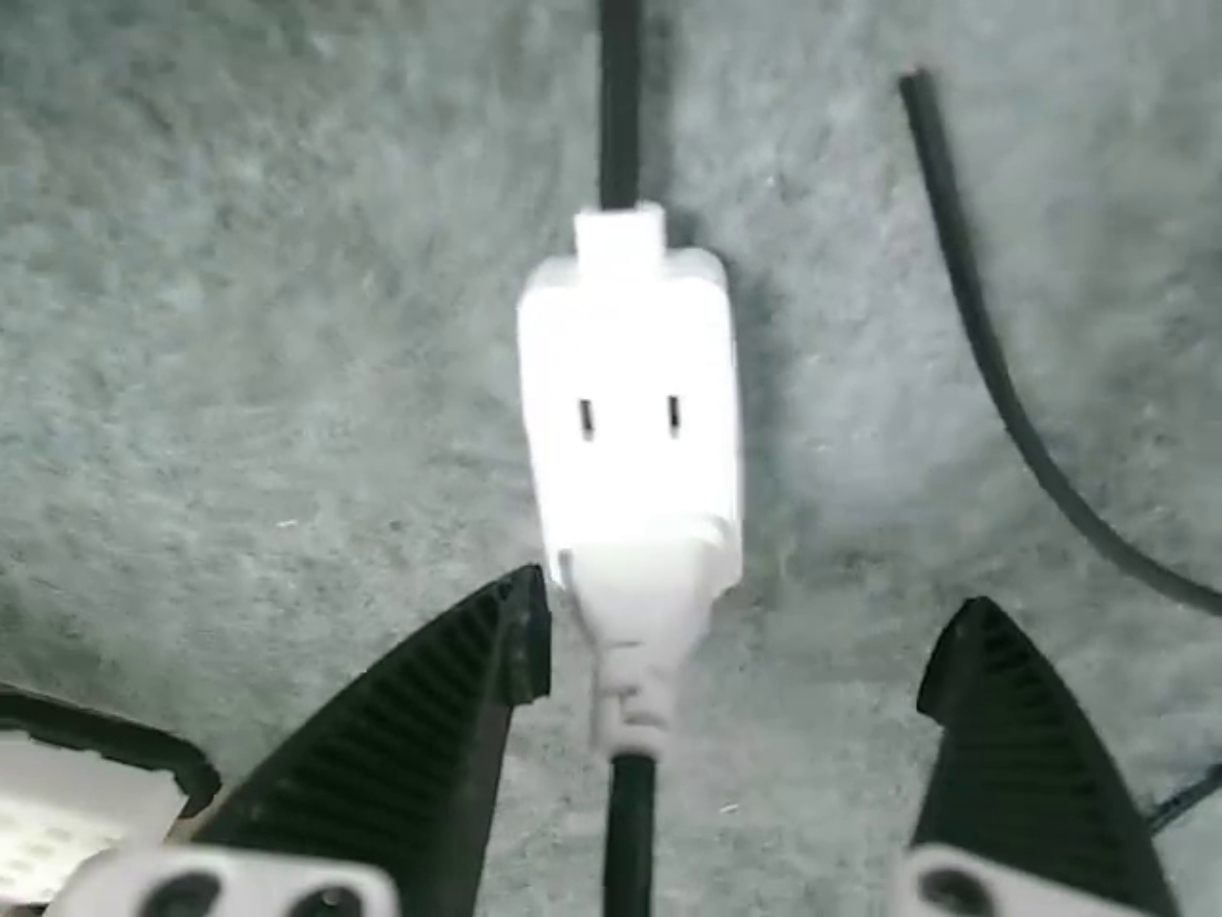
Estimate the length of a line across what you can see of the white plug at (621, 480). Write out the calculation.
Real size ≈ 2.9 cm
Edges: (535, 486), (739, 473)
Size in the image = √((739 - 535)² + (486 - 473)²) = 204 px
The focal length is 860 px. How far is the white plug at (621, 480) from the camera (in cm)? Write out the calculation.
Depth = focal length × real size / size in the image = 860 × 2.9 / 204 = 12.2 cm
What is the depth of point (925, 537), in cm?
14.6
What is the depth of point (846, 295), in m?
0.13
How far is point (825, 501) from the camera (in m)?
0.14
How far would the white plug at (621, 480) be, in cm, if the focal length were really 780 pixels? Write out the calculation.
Depth = focal length × real size / size in the image = 780 × 2.9 / 204 = 11.1 cm
